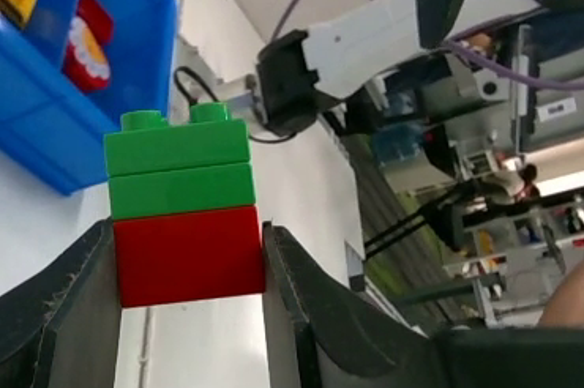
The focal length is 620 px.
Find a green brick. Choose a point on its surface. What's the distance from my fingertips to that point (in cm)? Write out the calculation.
Where the fingertips would meet: pixel (192, 237), depth: about 14.9 cm
Green brick: pixel (223, 186), depth: about 13.5 cm
Ahead = object depth - fingertip depth = 13.5 - 14.9 = -1.4 cm
Right of the fingertips: about 0.7 cm
Down from the fingertips: about -1.3 cm
Straight-line distance = sqrt(ahead^2 + right^2 + down^2) = sqrt((-1.4)^2 + 0.7^2 + (-1.3)^2) = 2.0 cm
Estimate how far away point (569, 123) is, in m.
4.584
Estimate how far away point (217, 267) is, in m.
0.134
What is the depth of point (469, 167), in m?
4.739
